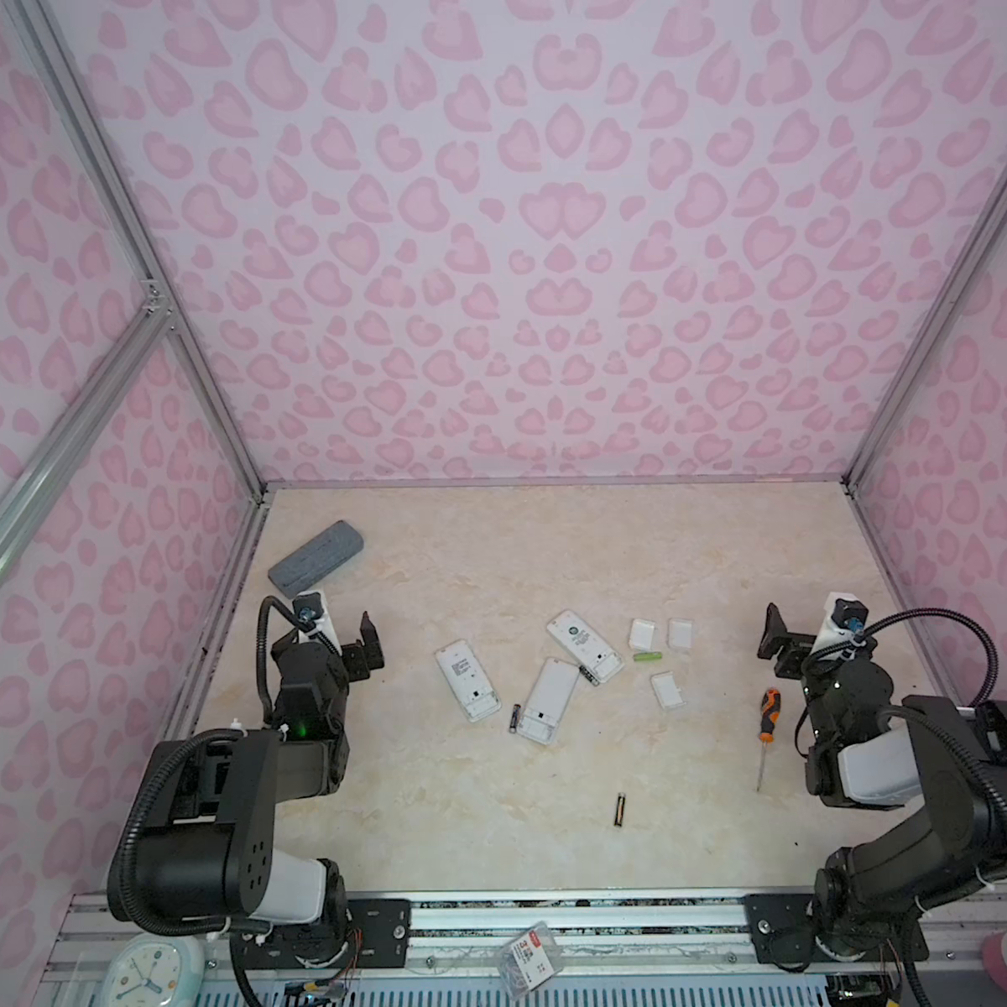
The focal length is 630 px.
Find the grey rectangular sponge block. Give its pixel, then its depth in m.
(334, 547), 1.089 m
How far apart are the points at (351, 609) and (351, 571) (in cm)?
7.7
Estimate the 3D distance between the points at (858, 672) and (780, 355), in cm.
57.9
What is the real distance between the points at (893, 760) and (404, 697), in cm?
63.5
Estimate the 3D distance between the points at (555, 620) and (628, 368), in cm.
44.9
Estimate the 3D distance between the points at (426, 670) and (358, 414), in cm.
48.3
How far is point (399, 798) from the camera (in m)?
0.851
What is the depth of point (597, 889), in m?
0.780
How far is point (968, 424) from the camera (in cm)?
97.9
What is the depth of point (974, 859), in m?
0.477
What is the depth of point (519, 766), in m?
0.877
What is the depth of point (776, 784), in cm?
86.5
